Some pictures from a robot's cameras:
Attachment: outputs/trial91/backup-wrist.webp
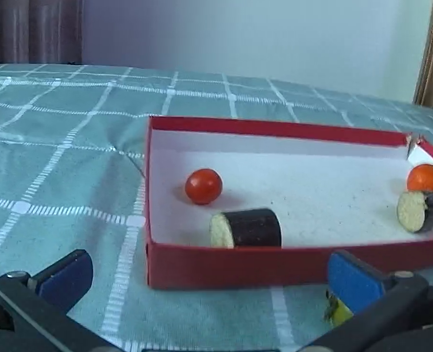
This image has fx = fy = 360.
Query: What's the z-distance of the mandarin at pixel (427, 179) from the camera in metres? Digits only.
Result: 0.311
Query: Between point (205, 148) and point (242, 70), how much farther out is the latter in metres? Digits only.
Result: 0.859
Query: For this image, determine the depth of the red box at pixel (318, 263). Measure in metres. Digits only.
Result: 0.200
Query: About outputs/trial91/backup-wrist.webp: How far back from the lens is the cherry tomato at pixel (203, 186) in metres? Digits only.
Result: 0.268
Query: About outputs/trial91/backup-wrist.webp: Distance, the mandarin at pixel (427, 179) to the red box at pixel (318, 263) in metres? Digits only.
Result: 0.191
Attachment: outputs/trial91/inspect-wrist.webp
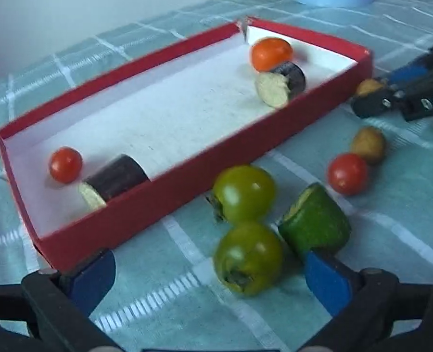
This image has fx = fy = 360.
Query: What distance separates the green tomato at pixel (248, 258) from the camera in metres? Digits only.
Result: 0.157
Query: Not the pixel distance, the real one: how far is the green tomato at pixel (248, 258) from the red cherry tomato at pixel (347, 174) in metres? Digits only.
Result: 0.087
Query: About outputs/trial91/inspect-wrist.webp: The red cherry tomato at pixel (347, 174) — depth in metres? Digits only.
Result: 0.203
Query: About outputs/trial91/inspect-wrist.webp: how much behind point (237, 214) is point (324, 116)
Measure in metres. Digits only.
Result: 0.093
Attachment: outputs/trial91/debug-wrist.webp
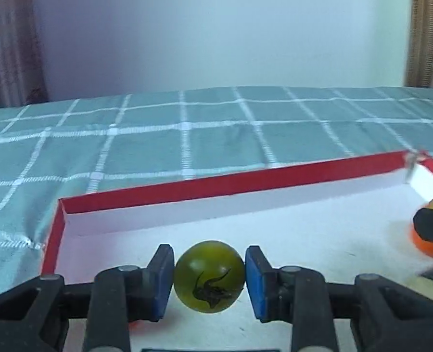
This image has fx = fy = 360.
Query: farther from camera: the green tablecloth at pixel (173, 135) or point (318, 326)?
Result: green tablecloth at pixel (173, 135)
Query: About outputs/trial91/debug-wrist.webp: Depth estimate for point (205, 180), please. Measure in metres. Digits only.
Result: 0.275
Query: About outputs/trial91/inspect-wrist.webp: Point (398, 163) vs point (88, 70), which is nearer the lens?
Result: point (398, 163)
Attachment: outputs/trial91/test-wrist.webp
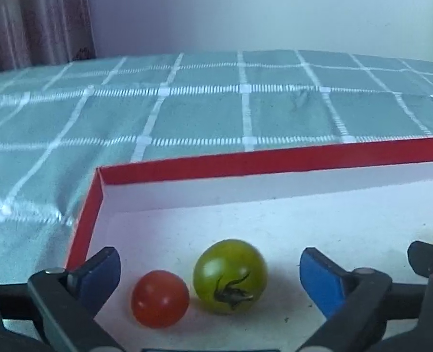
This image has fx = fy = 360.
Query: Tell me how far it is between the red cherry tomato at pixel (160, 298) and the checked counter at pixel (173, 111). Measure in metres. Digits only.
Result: 0.241
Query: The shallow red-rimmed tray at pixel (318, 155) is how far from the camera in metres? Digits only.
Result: 0.230
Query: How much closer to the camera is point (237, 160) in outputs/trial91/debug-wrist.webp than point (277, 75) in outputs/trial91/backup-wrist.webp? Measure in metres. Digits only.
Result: 0.822
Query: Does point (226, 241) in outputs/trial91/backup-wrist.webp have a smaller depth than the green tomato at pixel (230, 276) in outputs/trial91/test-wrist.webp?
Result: nope
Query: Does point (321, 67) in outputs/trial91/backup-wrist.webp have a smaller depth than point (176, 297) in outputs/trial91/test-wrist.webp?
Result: nope
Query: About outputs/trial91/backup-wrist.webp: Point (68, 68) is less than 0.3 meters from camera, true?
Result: nope
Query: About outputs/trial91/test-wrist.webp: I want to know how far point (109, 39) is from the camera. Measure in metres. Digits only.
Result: 1.176
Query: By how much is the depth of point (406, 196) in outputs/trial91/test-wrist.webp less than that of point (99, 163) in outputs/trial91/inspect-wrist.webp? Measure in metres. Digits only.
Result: 0.049
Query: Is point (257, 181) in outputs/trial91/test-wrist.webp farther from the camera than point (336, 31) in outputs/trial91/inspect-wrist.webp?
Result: nope
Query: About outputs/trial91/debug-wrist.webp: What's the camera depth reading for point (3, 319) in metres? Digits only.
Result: 0.075
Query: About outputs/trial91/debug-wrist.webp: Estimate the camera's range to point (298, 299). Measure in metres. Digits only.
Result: 0.086
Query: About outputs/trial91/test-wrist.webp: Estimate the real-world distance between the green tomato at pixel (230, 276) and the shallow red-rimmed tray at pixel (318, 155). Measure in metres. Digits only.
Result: 0.114
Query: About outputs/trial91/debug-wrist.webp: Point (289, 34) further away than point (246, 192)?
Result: yep
